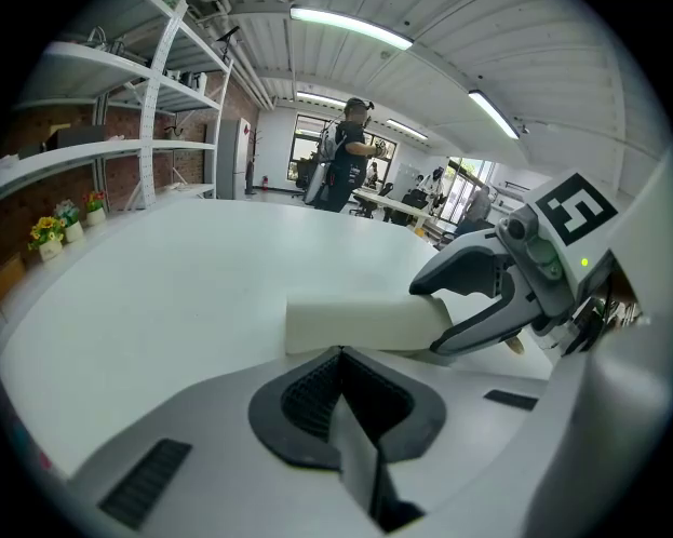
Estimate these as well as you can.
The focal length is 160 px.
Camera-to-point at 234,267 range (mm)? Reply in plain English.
Measured from the camera, the point at 234,267 is 194 millimetres away.
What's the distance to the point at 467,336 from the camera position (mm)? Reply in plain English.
The distance from the camera to the point at 467,336 is 102 millimetres.
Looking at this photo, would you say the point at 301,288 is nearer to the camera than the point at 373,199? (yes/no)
Yes.
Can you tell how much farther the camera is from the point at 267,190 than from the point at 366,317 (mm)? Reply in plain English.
The difference in camera distance, the point at 267,190 minus the point at 366,317, is 4503 millimetres.
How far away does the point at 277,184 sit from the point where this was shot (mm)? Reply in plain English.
The distance between the lens and the point at 277,184 is 4744 millimetres.
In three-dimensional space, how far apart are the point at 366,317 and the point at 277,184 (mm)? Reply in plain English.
The actual distance between the point at 366,317 and the point at 277,184 is close to 5729 millimetres.
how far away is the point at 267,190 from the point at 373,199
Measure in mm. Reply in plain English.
The direct distance between the point at 373,199 and the point at 267,190 works out to 4450 millimetres.
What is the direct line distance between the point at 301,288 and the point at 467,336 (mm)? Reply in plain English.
The actual distance between the point at 301,288 and the point at 467,336 is close to 172 millimetres.
